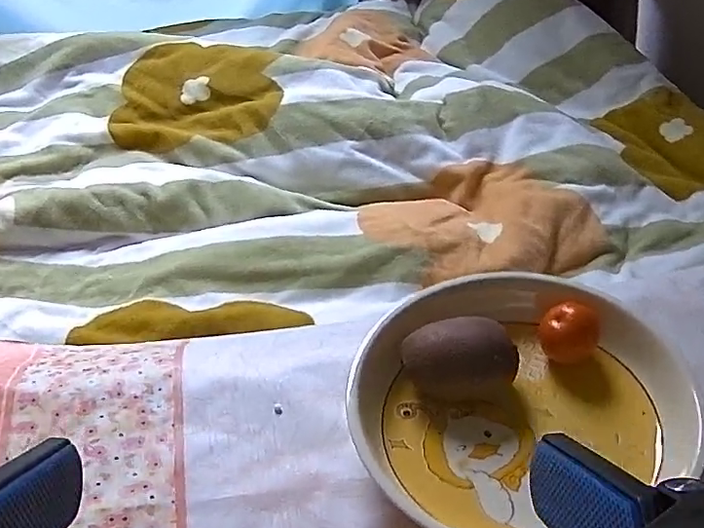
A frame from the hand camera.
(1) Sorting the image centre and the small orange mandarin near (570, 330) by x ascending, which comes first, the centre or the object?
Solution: The centre.
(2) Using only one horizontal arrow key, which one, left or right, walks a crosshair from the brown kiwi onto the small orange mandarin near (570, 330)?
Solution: Right.
